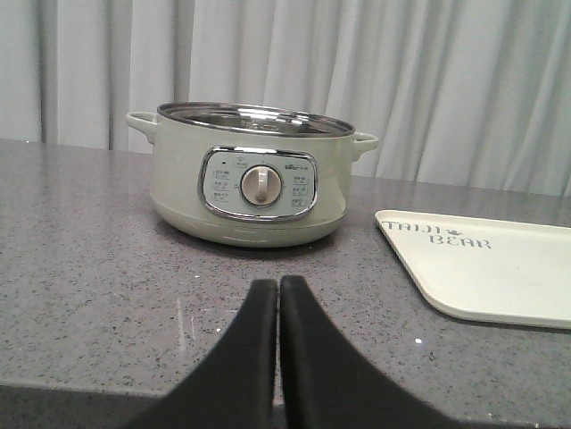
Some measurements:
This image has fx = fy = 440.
(1) Looking down the gripper's axis, how far ahead of the tips is the round off-white dial at (260,185) (inches)?
Solution: 11.5 inches
(2) I need to line up with the round off-white dial at (260,185). How far sideways (inches)?
Solution: left 0.3 inches
